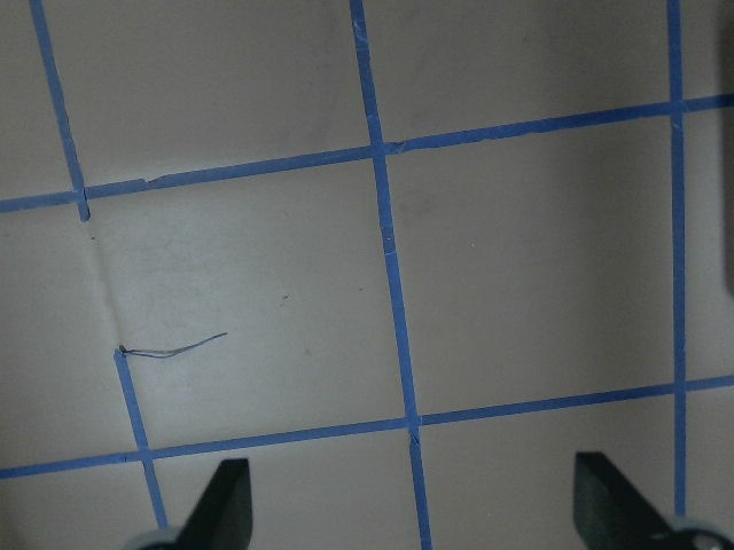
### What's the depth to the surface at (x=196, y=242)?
roughly 17.6 inches

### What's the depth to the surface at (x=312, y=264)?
roughly 17.7 inches

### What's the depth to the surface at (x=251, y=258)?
roughly 17.7 inches

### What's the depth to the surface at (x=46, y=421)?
roughly 19.0 inches

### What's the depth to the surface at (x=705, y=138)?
roughly 16.8 inches

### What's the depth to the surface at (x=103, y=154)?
roughly 16.9 inches

